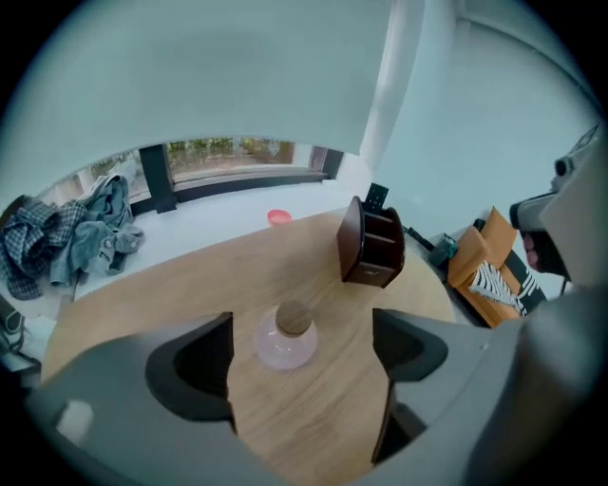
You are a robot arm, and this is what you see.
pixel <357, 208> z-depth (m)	0.27
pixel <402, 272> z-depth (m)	0.33
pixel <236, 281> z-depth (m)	0.24
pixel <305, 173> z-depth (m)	0.84
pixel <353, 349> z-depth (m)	0.19
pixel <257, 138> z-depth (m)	0.41
